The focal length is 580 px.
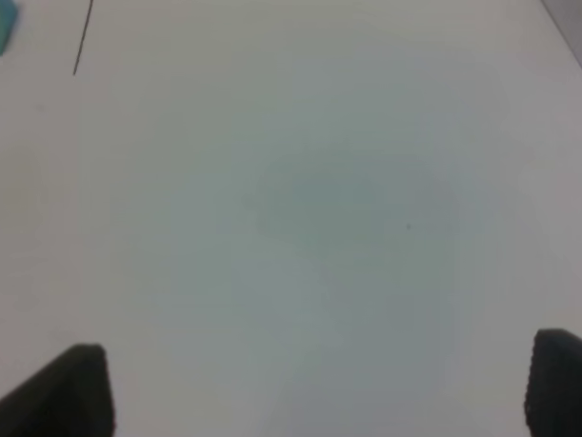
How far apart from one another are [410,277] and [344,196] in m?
0.09

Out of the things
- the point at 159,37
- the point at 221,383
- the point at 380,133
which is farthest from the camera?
the point at 159,37

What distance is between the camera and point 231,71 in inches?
21.42

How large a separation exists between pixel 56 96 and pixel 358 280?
32.0cm

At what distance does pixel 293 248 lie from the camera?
1.372 ft

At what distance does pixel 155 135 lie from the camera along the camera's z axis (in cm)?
49.1

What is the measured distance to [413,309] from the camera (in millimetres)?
387

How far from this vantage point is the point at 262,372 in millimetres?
360

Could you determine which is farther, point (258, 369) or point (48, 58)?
point (48, 58)

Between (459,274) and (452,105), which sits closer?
(459,274)

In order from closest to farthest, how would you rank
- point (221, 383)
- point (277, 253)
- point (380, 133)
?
1. point (221, 383)
2. point (277, 253)
3. point (380, 133)

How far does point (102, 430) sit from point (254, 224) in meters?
0.32

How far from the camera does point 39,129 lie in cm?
49.6

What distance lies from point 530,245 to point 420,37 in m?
0.26

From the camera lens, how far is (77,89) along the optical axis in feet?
1.73

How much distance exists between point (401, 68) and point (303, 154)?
0.15 meters

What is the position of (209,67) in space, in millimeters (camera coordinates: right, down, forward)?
(-77, -142, 548)

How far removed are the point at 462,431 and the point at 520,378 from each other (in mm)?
53

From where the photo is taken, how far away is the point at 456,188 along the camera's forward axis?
0.45 m

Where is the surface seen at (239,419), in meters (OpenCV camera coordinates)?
(-0.030, 0.118, 0.342)

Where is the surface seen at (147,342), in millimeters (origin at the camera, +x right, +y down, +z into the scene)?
(-92, 79, 373)

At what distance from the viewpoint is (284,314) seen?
385 mm
